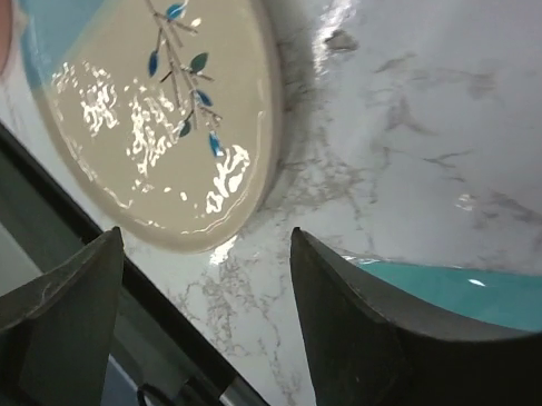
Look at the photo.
Please say whether the plate @ (150, 62) lies to the right of the robot's hand.
[a] Yes [b] No

[b] No

how much further does the gripper need to advance to be level with the plate @ (150, 62)
[a] 55 centimetres [b] 6 centimetres [c] 26 centimetres [d] 12 centimetres

[d] 12 centimetres

